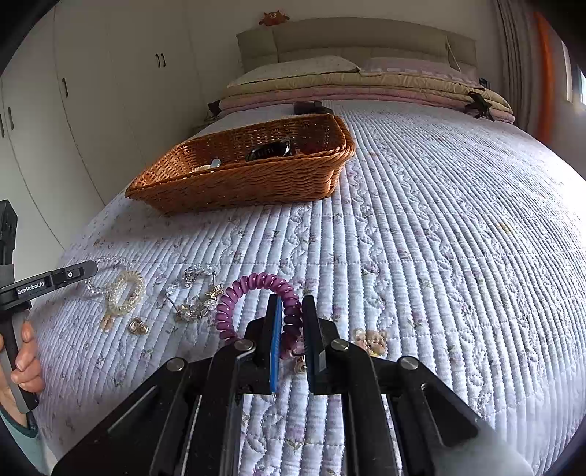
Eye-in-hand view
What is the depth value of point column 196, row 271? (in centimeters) Point column 196, row 271 sits about 19.3 cm away.
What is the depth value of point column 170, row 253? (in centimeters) Point column 170, row 253 sits about 21.9 cm away.
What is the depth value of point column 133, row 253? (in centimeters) Point column 133, row 253 sits about 23.3 cm away.
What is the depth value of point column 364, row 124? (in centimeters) Point column 364, row 124 sits about 47.7 cm away.
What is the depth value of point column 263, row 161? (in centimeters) Point column 263, row 161 sits about 19.2 cm away.
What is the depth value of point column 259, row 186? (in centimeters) Point column 259, row 186 sits about 22.3 cm away.
